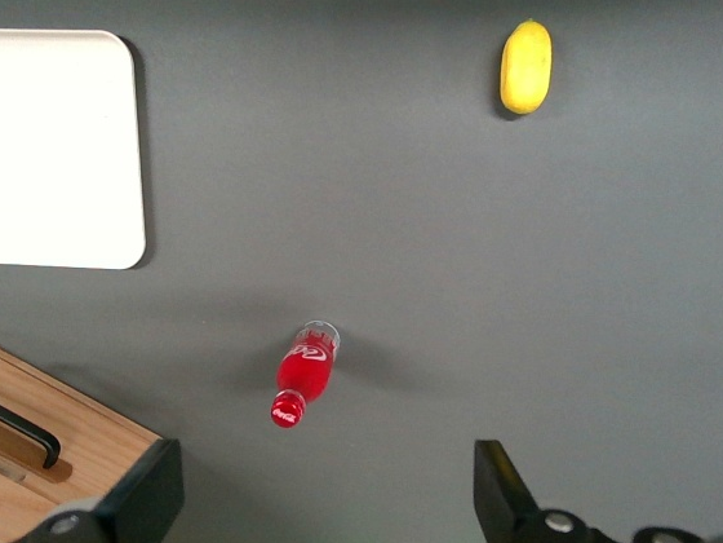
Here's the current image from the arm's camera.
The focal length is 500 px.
the spot at pixel (191, 71)/the red cola bottle closer to camera: The red cola bottle.
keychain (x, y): No keychain in this image.
the cream tray depth from viewpoint: 583 millimeters.
the cabinet z-depth: 575 millimeters.
